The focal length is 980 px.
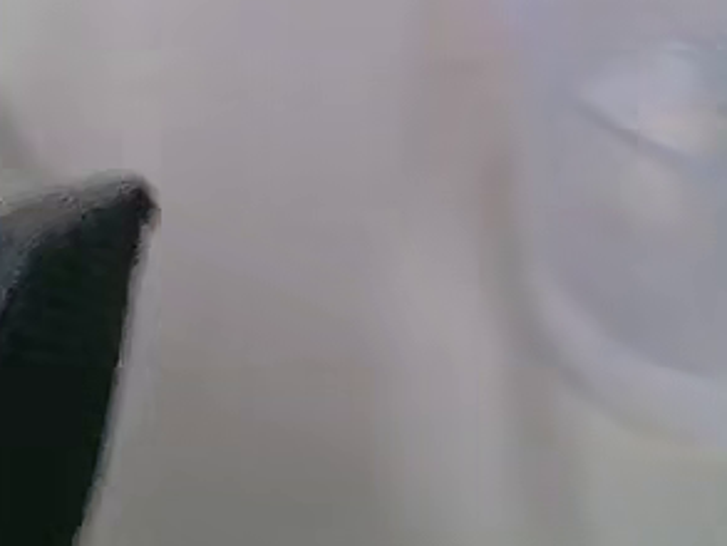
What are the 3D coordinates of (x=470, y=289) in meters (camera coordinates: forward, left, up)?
(0.239, -0.026, -0.004)

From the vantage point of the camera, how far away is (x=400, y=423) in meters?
0.223

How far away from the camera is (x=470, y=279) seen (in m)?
0.240

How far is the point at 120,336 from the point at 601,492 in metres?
0.145

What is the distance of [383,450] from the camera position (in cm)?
21.9

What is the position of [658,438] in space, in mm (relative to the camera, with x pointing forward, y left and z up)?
(215, -64, -36)

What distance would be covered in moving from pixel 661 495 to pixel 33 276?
0.168m

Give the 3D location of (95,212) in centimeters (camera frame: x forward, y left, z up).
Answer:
(8.5, 2.3, 0.5)

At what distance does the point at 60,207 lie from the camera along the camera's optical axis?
3.36 inches

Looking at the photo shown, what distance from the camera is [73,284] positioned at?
8.0 centimetres

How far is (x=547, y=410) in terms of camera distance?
0.222 metres

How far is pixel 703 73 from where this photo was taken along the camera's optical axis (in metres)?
0.265

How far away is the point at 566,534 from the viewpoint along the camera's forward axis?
0.207m

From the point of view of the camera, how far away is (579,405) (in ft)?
0.727
